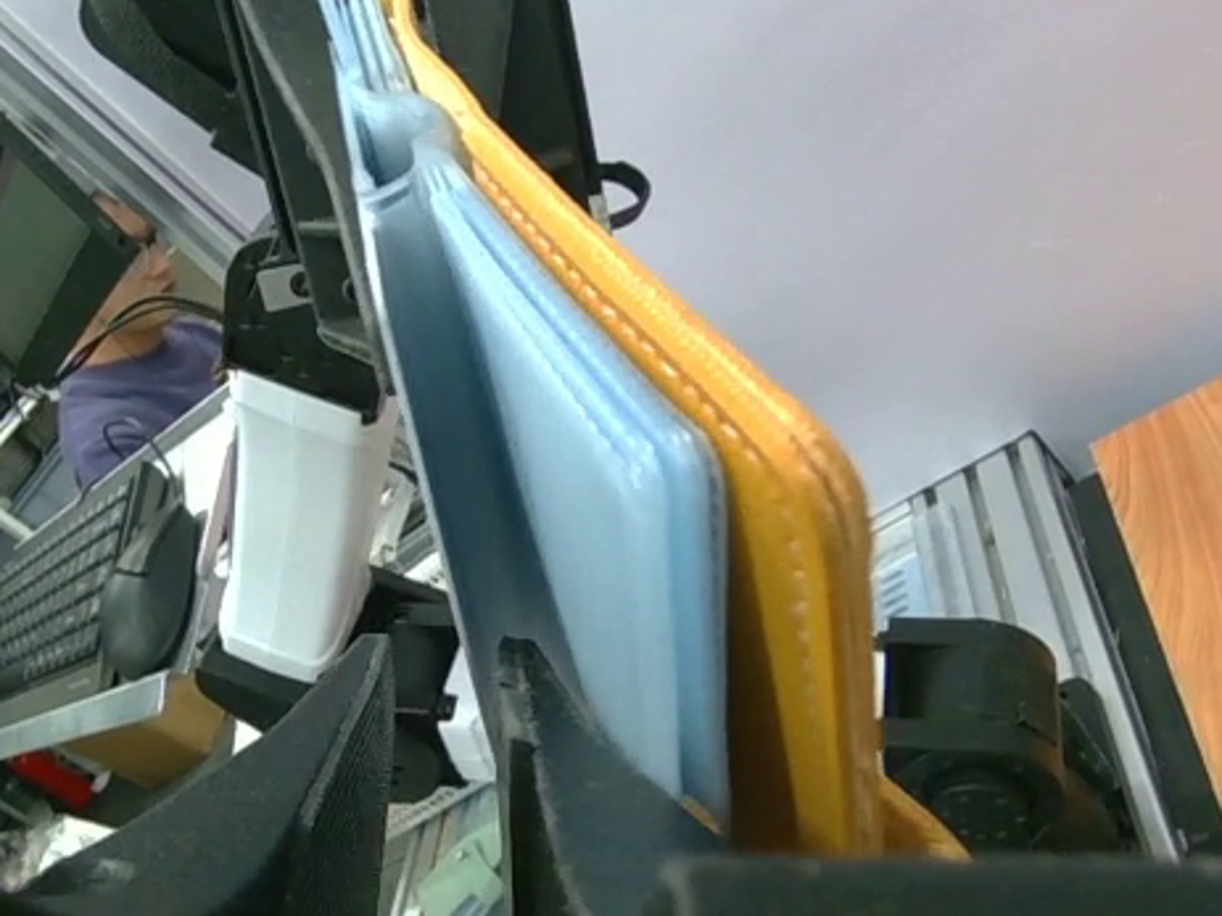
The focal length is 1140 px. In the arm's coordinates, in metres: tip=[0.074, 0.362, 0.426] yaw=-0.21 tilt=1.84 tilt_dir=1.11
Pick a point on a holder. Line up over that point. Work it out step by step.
Holder: pixel (777, 547)
Spot straight below the gripper: below the picture
Offset right in the picture: about 0.051 m
Offset up in the picture: about -0.053 m (measured in the arm's xy plane; from this camera angle, the point appears above the landing spot)
Picture right, in the arm's axes = (cos(yaw), sin(yaw)) = (cos(-0.21), sin(-0.21)) = (0.978, -0.208)
Picture up, in the arm's axes = (-sin(yaw), cos(yaw)) = (0.208, 0.978)
Move = offset right * picture right + offset up * picture up = 0.051 * (0.978, -0.208) + (-0.053) * (0.208, 0.978) = (0.039, -0.062) m
New position = tip + move = (0.074, 0.362) + (0.039, -0.062) = (0.113, 0.300) m
Distance to move = sqrt(0.039^2 + (-0.062)^2) = 0.073 m
Already lined up (within 0.02 m)? 0.073 >= 0.02, so no
